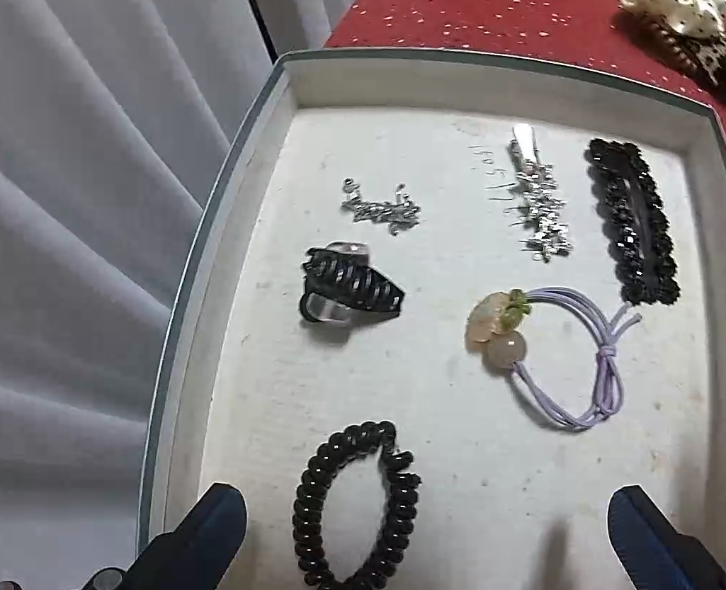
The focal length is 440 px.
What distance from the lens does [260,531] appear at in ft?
0.454

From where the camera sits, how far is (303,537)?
0.130m

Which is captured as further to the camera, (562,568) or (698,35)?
(698,35)

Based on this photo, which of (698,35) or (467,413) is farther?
(698,35)

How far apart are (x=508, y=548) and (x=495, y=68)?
0.194 metres

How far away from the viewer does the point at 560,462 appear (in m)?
0.128

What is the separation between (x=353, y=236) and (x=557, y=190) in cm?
8.7

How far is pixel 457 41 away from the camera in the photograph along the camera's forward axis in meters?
0.223

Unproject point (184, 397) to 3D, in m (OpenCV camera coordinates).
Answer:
(-0.065, 0.034, 0.144)

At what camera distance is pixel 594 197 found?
0.165 m

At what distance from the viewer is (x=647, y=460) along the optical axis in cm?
12.2

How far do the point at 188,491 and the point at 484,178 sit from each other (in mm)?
172

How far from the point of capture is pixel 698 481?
0.115 m

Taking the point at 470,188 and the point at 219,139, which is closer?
the point at 470,188

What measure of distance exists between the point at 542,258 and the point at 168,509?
0.167 metres

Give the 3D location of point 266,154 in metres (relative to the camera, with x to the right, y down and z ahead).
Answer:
(-0.045, -0.065, 0.190)

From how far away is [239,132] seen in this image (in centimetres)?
16.8

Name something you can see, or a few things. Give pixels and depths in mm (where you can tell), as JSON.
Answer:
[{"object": "tray", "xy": [178, 332], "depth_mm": 141}, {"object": "sparkly silver clip", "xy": [539, 205], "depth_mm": 162}, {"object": "long black beaded barrette", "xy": [634, 219], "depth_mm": 151}, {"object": "black spiral hair tie", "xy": [358, 513]}]
